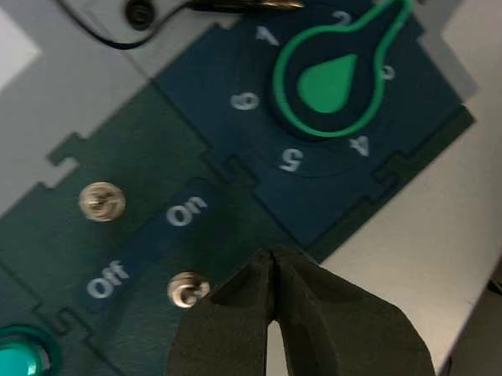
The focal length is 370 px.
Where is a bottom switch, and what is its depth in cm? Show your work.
Location: (188, 288)
Edges: (171, 301), (200, 276)
Size in the image = √((200 − 171)² + (301 − 276)²) = 38 px
True size ≈ 1.7 cm
Depth = focal length × true size / size in the image = 370 × 1.7 / 38 = 16.6 cm
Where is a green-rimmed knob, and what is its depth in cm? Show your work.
Location: (333, 71)
Edges: (287, 43), (384, 74)
Size in the image = √((384 − 287)² + (74 − 43)²) = 102 px
True size ≈ 3.9 cm
Depth = focal length × true size / size in the image = 370 × 3.9 / 102 = 14.1 cm
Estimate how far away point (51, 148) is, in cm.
15.2
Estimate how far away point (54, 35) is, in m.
0.147
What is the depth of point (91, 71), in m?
0.150
